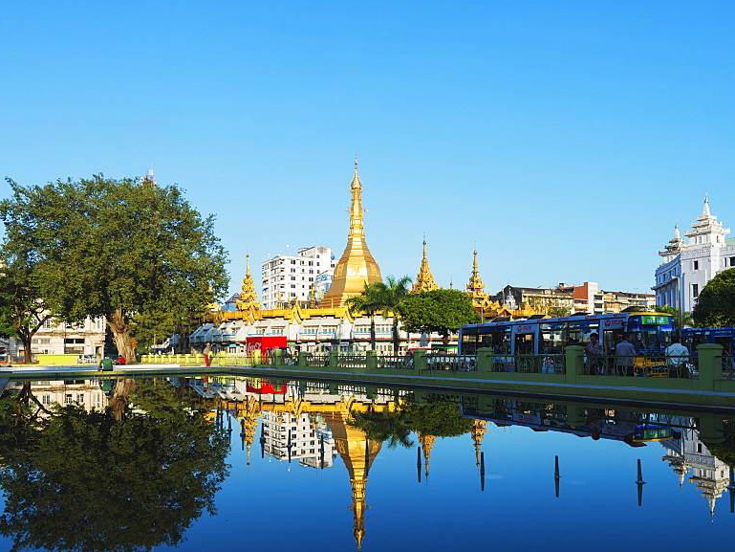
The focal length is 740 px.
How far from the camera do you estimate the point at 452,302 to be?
68886 mm

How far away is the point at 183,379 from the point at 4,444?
3518cm

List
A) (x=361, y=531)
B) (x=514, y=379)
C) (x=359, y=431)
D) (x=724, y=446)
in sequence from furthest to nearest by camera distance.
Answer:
1. (x=514, y=379)
2. (x=359, y=431)
3. (x=724, y=446)
4. (x=361, y=531)

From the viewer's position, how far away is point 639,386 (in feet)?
92.2

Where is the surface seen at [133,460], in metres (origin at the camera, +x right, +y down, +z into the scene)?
(-4.75, 3.75, 15.29)

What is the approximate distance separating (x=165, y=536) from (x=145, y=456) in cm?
628

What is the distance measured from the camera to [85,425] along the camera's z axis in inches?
873

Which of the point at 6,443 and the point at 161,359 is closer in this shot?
the point at 6,443

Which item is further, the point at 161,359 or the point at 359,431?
the point at 161,359

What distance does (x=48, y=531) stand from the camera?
10.2 metres

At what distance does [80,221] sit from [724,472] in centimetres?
5792

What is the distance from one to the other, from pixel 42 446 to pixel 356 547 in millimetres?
11472

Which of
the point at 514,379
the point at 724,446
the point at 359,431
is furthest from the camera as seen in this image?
the point at 514,379

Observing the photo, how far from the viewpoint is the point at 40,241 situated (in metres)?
64.4

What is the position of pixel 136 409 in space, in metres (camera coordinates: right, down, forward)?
(-8.30, 4.81, 27.05)

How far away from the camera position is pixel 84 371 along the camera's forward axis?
5943 centimetres

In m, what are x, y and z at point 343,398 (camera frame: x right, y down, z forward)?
(-1.08, 5.59, 34.03)

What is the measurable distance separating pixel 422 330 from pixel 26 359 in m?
41.8

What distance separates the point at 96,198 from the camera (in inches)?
2568

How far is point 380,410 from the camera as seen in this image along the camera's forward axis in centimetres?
2726

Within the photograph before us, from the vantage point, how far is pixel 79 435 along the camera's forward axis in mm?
19681

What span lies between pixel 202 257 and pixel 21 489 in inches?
2155

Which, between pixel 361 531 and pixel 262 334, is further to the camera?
pixel 262 334
